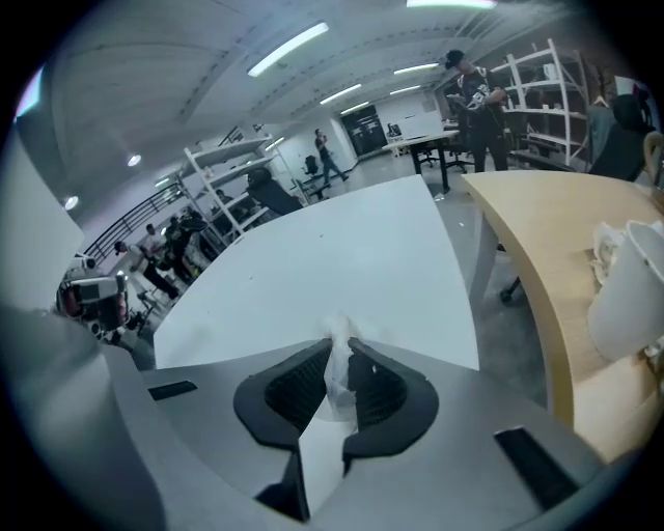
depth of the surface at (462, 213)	130 cm
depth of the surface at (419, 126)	126 cm
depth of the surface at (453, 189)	167 cm
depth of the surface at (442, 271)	13 cm
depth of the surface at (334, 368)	10 cm
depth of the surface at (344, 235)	25 cm
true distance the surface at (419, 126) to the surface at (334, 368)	214 cm
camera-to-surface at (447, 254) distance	14 cm
